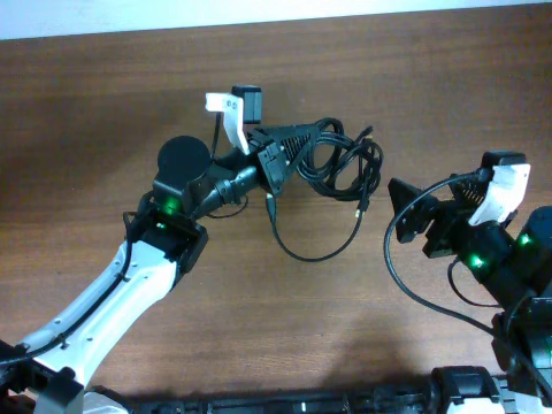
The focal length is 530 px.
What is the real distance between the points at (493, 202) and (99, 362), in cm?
48.1
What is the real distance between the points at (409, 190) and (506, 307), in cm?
16.0
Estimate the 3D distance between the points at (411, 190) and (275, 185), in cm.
15.6
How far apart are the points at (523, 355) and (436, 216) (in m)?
0.17
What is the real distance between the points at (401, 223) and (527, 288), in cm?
14.9
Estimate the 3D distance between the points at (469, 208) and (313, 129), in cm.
20.9
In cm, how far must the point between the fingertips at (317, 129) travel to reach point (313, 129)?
1.1
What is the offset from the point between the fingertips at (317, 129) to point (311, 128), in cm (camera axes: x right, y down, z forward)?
-1.0, 0.0, -1.1
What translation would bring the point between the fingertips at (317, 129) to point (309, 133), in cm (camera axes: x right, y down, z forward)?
-1.1, 0.7, -0.9
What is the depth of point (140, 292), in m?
0.52
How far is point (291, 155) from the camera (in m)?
0.67
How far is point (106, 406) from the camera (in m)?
0.65
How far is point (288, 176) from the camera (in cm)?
65.2
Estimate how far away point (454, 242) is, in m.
0.59
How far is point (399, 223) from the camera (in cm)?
61.6
